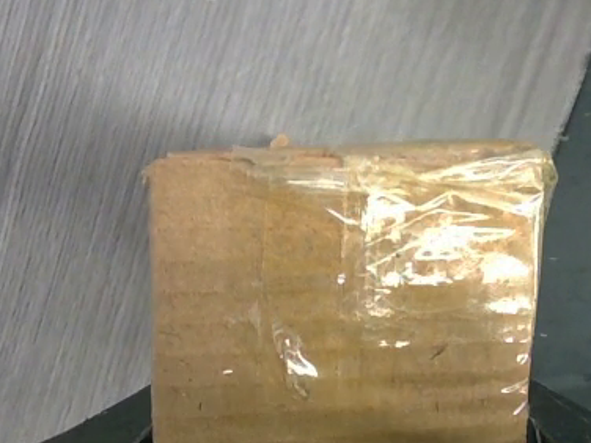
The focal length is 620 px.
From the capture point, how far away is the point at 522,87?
290mm

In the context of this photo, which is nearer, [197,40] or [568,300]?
[197,40]

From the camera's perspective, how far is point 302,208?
3.06 inches

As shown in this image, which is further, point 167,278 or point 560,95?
point 560,95

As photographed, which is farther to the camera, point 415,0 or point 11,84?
point 415,0

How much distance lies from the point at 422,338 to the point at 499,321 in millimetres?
11

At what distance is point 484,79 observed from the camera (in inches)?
11.27

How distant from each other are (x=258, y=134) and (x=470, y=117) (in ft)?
0.328

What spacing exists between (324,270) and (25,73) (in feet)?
0.699

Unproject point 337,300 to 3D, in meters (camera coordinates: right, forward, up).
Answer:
(0.005, 0.078, -0.010)

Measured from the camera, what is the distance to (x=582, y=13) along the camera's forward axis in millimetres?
291

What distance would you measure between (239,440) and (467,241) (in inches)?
1.53

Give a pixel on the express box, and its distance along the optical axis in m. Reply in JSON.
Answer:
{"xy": [341, 311], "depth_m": 0.078}

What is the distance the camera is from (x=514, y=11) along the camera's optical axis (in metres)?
0.285

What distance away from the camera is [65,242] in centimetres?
26.2

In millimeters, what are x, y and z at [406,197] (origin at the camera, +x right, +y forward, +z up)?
(14, 78, 3)

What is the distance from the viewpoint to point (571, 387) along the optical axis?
31.4 centimetres

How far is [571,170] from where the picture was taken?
0.301 metres
